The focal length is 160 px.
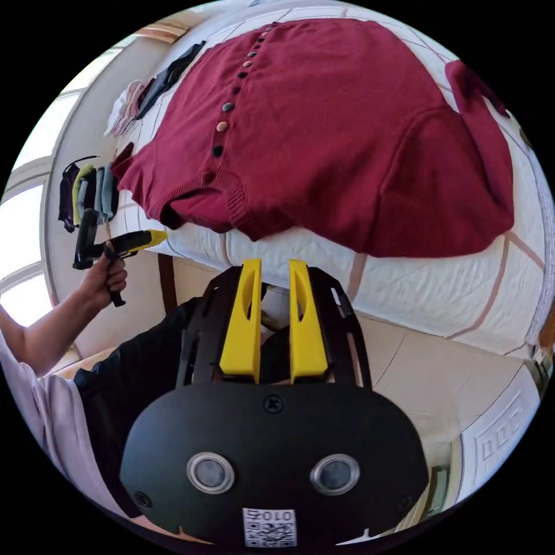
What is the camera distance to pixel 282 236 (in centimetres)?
18.2

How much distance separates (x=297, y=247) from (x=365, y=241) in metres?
0.076

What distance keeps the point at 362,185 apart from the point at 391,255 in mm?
68

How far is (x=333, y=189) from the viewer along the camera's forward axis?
0.122m

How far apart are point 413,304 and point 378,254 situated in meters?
0.077

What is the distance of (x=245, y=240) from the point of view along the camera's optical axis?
0.684 ft

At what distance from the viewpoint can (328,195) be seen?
0.125 m

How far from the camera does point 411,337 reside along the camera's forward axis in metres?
0.620

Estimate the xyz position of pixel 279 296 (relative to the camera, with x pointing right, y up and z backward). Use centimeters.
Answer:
(0.6, -8.0, -92.1)

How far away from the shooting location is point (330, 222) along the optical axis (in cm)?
13.2

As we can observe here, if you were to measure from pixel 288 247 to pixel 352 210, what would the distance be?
86 mm

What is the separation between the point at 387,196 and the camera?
10.1 cm

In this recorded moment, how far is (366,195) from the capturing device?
10.9 cm

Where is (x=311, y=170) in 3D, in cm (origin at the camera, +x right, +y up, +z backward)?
(3.1, 10.3, -12.7)

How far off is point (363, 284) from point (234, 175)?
196mm

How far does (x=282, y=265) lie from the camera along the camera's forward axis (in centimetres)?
20.1

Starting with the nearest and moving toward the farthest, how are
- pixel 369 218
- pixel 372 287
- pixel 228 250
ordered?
pixel 369 218
pixel 372 287
pixel 228 250

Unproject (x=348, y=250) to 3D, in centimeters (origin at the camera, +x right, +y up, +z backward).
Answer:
(7.2, 3.2, -15.6)

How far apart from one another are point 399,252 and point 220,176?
218 millimetres

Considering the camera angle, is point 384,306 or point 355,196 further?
point 384,306

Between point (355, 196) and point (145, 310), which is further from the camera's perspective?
point (145, 310)

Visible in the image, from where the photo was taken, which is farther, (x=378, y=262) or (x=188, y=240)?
(x=188, y=240)

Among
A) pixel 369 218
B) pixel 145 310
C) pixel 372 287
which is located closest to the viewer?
pixel 369 218
